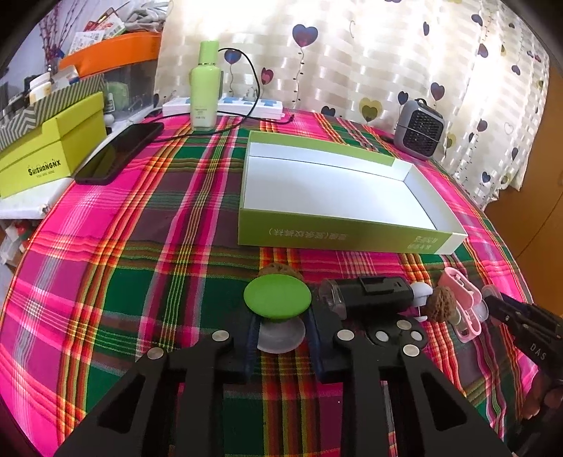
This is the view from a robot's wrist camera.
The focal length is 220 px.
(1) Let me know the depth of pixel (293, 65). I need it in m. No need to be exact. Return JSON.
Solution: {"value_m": 0.41}
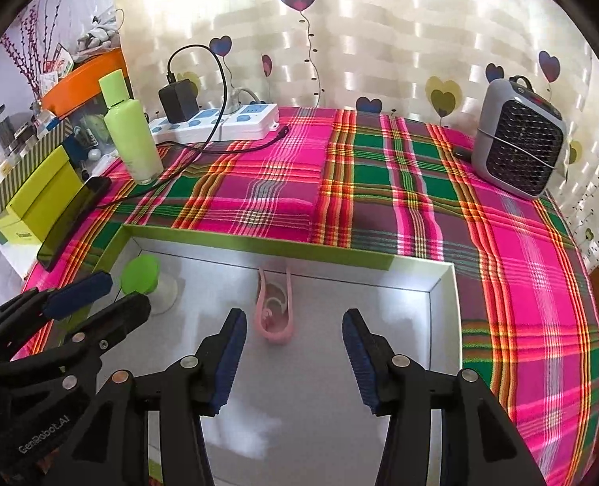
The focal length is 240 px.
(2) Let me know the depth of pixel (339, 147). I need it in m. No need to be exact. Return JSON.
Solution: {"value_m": 0.27}
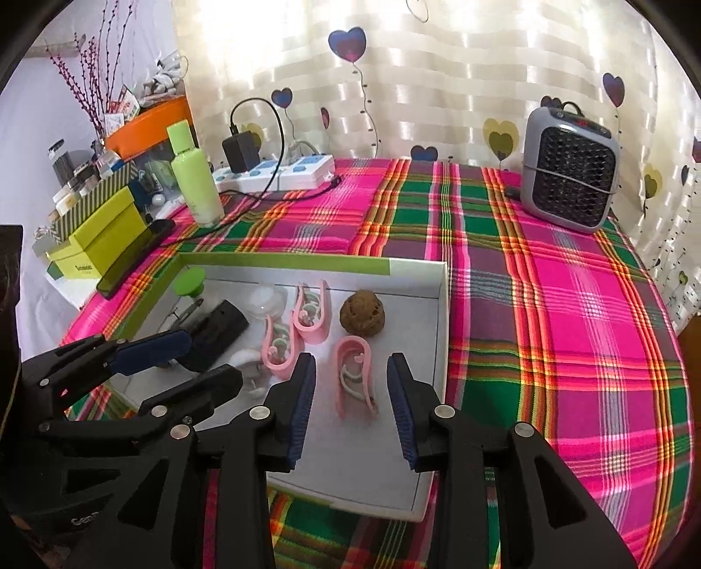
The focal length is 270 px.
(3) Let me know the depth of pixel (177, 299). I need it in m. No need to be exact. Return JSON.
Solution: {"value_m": 0.23}
